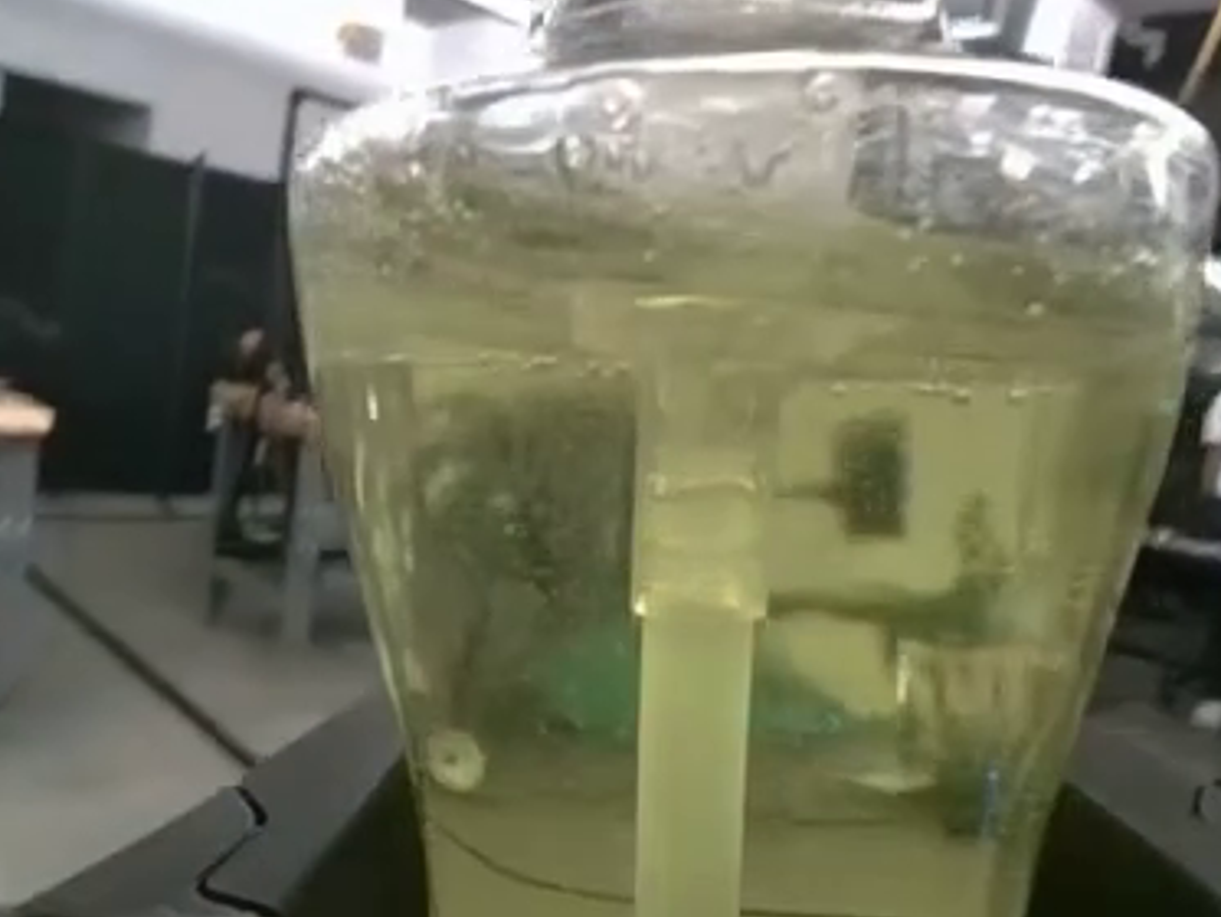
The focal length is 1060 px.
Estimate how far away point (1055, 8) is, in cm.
414.9
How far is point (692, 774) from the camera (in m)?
0.07
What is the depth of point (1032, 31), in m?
4.17
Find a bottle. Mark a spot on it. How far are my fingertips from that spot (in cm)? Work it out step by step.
Where the fingertips would meet: at (688, 707), depth ≈ 11.0 cm
Bottle: at (718, 243), depth ≈ 6.3 cm
Forward = object depth - fingertip depth = 6.3 - 11.0 = -4.7 cm
Right of the fingertips ≈ -0.2 cm
Down from the fingertips ≈ -3.6 cm
Distance = √(forward² + right² + down²) = √((-4.7)² + (-0.2)² + (-3.6)²) = 5.9 cm
